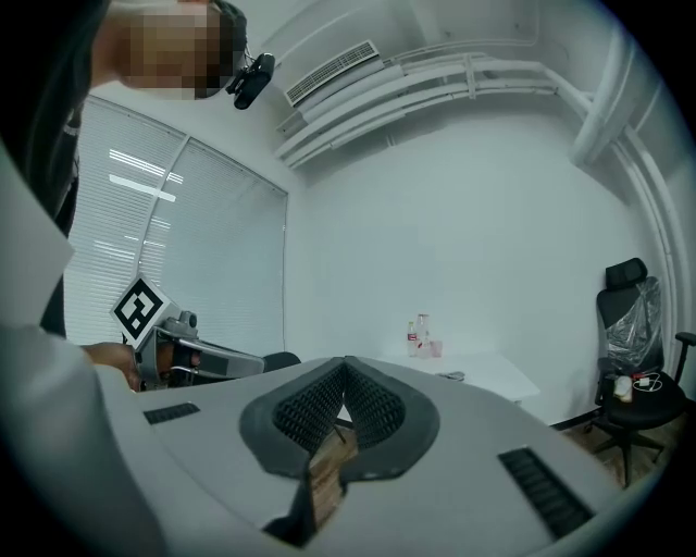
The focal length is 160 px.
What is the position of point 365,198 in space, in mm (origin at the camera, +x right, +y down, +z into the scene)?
(181, -732, 1465)

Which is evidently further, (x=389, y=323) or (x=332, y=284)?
(x=332, y=284)

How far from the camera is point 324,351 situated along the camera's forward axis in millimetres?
1437

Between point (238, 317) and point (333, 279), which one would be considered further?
point (333, 279)

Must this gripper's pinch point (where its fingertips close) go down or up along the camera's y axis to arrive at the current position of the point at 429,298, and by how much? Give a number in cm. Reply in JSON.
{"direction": "down", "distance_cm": 11.0}

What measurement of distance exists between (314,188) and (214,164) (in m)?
1.136

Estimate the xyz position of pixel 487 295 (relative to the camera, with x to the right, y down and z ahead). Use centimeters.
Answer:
(92.6, 13.0, 87.9)

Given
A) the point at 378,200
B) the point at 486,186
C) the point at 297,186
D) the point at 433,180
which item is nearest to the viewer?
the point at 486,186

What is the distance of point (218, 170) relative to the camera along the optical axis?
39.87 inches

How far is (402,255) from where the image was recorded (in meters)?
1.220

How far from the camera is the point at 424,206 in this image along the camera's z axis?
117.5 centimetres

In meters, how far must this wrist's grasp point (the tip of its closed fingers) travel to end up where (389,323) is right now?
1.178

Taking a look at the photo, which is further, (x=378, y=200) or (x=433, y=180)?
(x=378, y=200)

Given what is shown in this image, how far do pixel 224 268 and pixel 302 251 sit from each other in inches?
32.36

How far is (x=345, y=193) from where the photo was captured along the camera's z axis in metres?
1.608

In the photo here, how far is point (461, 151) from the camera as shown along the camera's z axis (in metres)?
1.038

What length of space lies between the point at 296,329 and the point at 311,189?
64.43 inches

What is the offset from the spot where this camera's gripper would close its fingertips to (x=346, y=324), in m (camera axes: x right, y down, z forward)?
(0.003, 0.371, 1.268)

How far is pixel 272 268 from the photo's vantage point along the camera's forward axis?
1.402m

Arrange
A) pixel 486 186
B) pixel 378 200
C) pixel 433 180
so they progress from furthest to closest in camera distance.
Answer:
pixel 378 200 → pixel 433 180 → pixel 486 186

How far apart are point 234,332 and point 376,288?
3.751ft

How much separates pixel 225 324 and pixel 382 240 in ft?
4.493

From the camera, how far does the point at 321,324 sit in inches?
59.18

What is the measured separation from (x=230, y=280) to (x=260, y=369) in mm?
1191

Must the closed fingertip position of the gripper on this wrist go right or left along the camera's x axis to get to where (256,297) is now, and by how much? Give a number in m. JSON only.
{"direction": "left", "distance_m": 0.734}

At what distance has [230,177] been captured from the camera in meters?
1.107

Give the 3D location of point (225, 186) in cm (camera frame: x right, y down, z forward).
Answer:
(-100.4, -73.8, 107.6)
